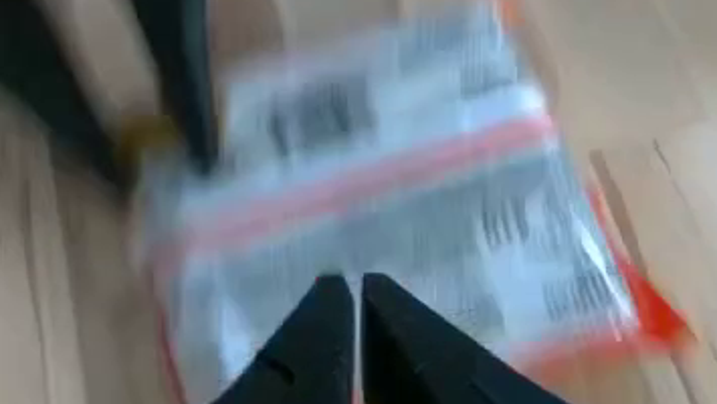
Question: I'd like the distance from the camera to the packet at pixel (404, 209). Report lengths in millimetres. No need to be exact. Answer in JSON.
Answer: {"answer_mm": 183}

Question: Distance of the spot at pixel (455, 344) from the lens in millimetres? No need to be exact. Answer in JSON.
Answer: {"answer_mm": 80}

Question: So how much further back is the spot at pixel (623, 13) than the spot at pixel (174, 279), then in millimetres? No need to be exact. Answer in JSON.
Answer: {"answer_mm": 67}

Question: How far into the scene is the spot at pixel (376, 91), counting from the camera in millimetres? No need to be exact. Answer in JSON.
Answer: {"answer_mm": 193}

